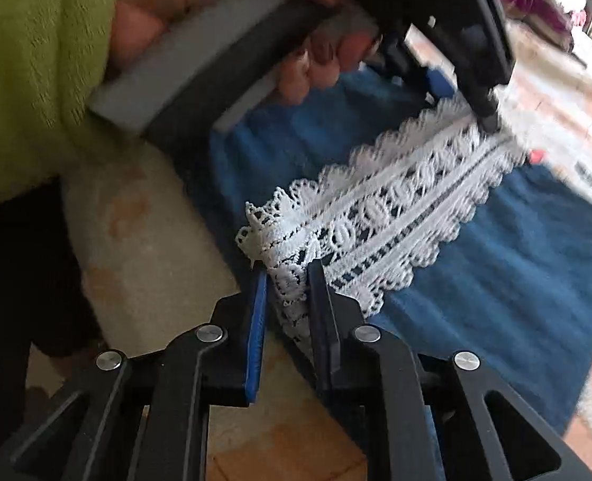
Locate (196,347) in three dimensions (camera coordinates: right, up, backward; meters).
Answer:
(-0.023, -0.026, -0.073)

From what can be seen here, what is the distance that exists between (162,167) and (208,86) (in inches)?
3.69

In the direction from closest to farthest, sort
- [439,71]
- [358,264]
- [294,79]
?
[294,79] < [358,264] < [439,71]

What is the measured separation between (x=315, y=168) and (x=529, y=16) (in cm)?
82.2

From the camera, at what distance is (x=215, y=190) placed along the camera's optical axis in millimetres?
154

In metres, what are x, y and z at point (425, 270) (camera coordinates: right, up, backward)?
(0.061, -0.015, -0.146)

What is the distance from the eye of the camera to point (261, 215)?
0.440 ft

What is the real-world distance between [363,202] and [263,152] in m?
0.056

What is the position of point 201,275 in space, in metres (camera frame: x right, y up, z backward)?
(-0.044, -0.017, -0.150)

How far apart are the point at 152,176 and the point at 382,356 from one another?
15.8 cm

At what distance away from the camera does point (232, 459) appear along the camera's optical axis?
0.116 meters

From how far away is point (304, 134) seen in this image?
0.172 meters

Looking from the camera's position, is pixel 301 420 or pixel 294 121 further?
pixel 294 121

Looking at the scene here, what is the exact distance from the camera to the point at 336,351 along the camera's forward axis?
0.076 metres

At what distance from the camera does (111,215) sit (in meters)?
0.166

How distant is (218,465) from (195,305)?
0.077 m

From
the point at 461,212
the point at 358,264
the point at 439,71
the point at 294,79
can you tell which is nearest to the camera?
the point at 294,79

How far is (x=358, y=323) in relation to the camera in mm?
88

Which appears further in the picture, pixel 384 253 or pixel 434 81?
pixel 434 81

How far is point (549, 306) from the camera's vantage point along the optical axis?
0.440 feet

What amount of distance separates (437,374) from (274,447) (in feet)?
0.279

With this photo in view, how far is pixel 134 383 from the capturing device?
0.214 ft
